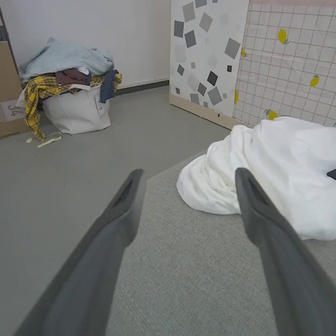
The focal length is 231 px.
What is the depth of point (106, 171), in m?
1.01
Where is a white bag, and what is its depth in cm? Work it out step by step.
Pixel: (75, 111)
Opposite edges: (50, 120), (110, 105)
Span in pixels = √((110 − 50)² + (120 − 105)²) = 62 px
Real span ≈ 33.2 cm
Distance = focal length × real span ÷ span in pixels = 231 × 33.2 ÷ 62 = 123.7 cm
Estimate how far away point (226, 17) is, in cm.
111.7
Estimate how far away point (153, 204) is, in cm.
31.1
